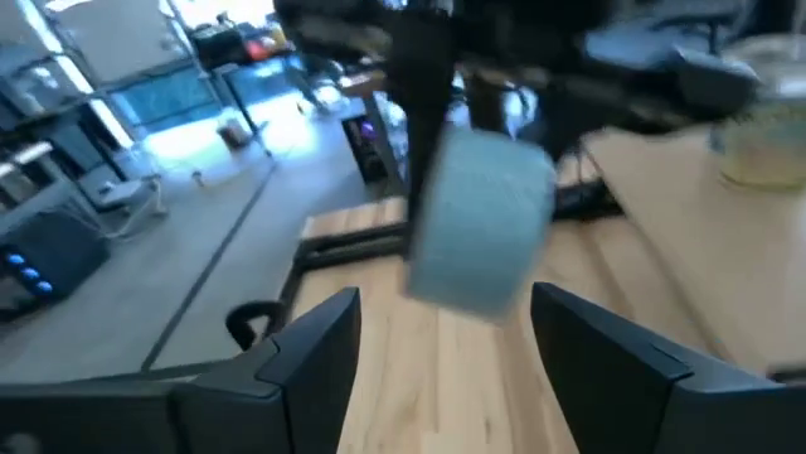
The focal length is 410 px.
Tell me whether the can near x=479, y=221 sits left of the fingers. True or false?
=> False
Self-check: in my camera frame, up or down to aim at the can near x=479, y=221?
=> Direction: up.
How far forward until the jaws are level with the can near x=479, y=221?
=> Something like 1.3 centimetres.
